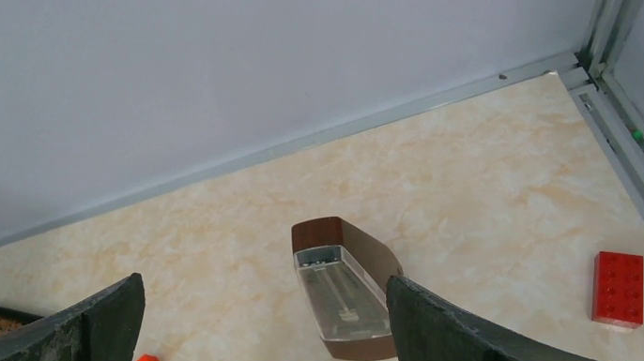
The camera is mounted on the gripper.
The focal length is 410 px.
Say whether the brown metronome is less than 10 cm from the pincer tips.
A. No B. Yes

A

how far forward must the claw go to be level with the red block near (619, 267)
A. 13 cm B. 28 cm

A

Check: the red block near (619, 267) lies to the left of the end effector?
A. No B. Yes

A

